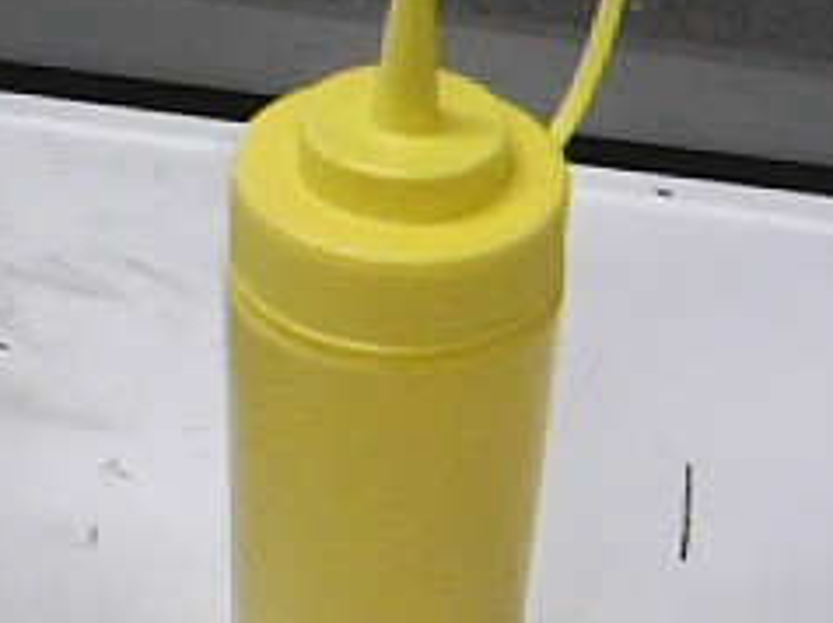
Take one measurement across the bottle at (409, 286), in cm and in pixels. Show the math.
Real size ≈ 5.8 cm
Edges: (233, 254), (556, 314)
Size in the image = √((556 − 233)² + (314 − 254)²) = 329 px
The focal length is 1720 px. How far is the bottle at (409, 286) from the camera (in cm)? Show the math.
Distance = focal length × real size ÷ size in the image = 1720 × 5.8 ÷ 329 = 30.3 cm
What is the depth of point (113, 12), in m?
0.585
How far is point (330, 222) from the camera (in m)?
0.290
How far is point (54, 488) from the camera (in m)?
0.459
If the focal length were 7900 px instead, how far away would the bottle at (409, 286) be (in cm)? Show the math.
Distance = focal length × real size ÷ size in the image = 7900 × 5.8 ÷ 329 = 139.3 cm
